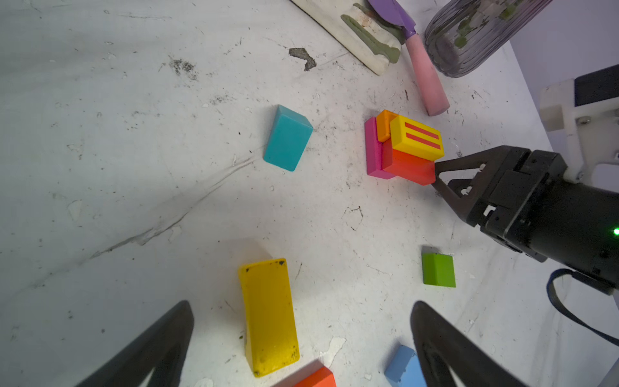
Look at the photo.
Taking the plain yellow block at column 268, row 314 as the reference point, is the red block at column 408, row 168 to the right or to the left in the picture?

right

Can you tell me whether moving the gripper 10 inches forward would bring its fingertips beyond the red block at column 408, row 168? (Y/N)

Y

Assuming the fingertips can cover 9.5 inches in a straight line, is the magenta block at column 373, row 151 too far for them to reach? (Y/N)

N

